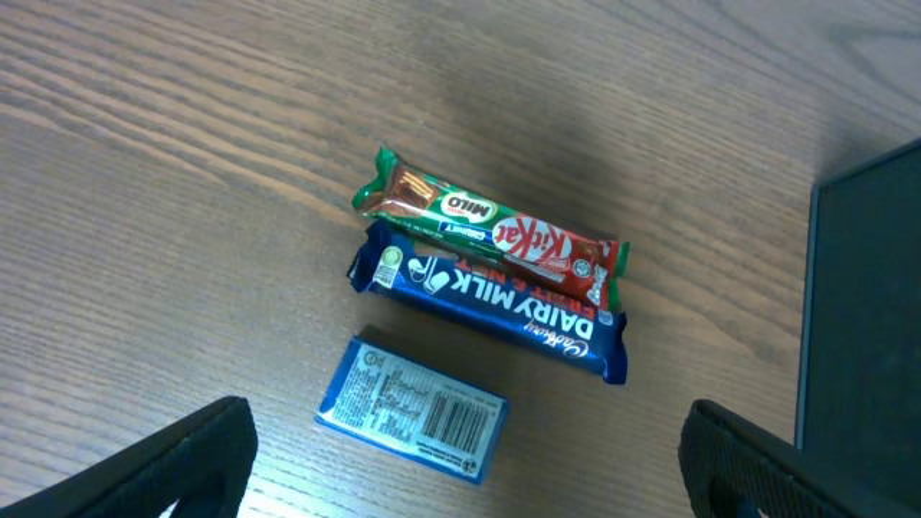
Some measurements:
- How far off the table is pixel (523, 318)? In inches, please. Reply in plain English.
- Its height is 0.7in.
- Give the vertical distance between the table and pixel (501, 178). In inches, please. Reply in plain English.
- It's 0.0in up.
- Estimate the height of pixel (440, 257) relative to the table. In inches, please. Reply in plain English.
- It's 0.7in up.
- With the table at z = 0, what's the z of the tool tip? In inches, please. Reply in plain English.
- I'd estimate 5.2in.
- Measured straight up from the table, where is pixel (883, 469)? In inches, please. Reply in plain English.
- It's 2.2in up.
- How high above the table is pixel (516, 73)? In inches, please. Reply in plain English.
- It's 0.0in up.
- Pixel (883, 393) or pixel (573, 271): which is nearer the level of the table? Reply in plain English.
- It's pixel (573, 271).
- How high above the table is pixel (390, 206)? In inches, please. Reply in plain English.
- Its height is 0.7in.
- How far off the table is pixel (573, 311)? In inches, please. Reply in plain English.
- Its height is 0.7in.
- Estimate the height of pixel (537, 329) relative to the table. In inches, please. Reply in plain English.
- Its height is 0.6in.
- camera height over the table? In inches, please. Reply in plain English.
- The camera is at 9.2in.
